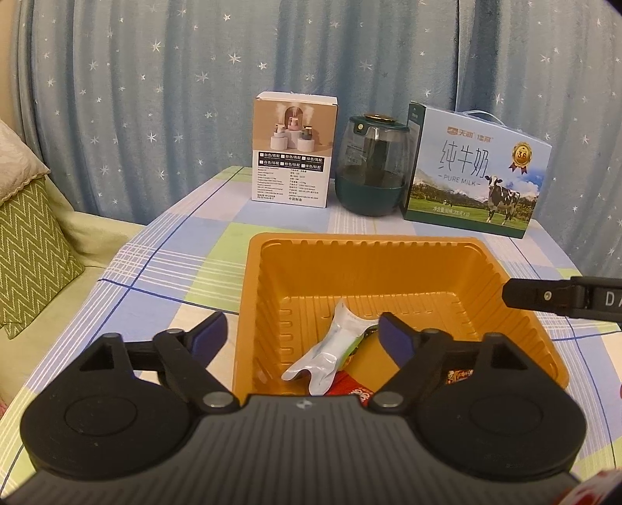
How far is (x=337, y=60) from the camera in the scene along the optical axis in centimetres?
56.2

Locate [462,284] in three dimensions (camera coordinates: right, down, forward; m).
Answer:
(0.193, 0.048, 0.314)

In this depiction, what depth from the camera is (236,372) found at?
0.544 ft

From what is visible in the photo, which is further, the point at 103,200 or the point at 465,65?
the point at 103,200

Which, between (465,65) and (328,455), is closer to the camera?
(328,455)

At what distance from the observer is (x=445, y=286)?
32.2 cm

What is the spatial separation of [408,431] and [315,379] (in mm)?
169

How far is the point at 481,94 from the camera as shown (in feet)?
1.716

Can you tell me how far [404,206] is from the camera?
492 mm

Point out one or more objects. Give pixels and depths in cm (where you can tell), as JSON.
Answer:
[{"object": "orange plastic tray", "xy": [366, 245], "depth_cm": 29.5}, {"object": "white product box", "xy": [292, 155], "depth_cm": 46.1}, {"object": "dark green jar", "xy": [370, 167], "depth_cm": 43.8}, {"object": "blue pure-milk carton", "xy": [476, 172], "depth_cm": 42.6}, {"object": "green zigzag cushion", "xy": [27, 256]}, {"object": "red-wrapped snack", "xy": [350, 388]}]

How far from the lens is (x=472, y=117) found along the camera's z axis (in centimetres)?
39.4

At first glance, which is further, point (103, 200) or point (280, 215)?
point (103, 200)

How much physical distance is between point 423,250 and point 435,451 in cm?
28.4

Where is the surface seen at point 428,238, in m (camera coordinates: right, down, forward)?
(0.139, -0.008, 0.304)

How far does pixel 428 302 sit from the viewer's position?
1.023 ft

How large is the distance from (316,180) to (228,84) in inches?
14.63

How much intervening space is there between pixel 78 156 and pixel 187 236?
83.6 cm

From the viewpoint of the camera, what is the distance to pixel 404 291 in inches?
12.64
